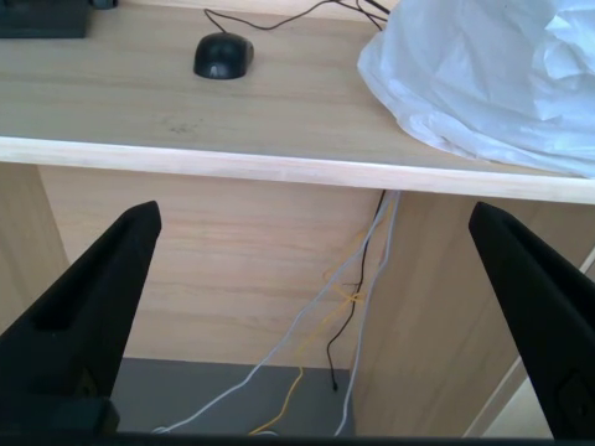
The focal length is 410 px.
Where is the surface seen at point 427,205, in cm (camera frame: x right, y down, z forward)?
(22.0, -3.0, 69.9)

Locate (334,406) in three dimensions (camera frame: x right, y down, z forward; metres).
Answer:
(0.100, 0.510, 1.113)

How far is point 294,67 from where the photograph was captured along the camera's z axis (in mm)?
447

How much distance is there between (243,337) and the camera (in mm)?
1130

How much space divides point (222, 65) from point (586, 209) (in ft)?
1.17

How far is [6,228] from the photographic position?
730 millimetres

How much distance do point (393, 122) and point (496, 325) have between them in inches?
11.36

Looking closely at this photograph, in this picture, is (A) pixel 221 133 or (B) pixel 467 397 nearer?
(A) pixel 221 133

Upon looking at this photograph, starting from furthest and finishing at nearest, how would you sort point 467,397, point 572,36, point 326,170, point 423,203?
point 423,203
point 467,397
point 326,170
point 572,36

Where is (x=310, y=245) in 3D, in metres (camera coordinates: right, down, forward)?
(0.028, 0.054, 0.927)

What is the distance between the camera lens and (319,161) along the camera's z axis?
268 millimetres

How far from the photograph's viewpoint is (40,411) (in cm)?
6.3

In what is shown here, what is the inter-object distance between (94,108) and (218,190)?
0.53 meters

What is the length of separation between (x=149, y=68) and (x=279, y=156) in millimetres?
230

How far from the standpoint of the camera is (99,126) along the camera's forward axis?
0.945 ft

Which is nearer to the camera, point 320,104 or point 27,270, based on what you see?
point 320,104

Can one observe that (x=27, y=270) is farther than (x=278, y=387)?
No

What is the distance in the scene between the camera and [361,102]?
1.223ft

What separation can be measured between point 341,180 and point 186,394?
1.03 metres

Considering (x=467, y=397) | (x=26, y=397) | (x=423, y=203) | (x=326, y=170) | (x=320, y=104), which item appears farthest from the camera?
(x=423, y=203)

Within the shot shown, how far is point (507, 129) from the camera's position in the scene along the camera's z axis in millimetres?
266

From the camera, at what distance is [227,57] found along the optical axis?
15.61 inches

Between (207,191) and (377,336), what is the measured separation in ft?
1.65
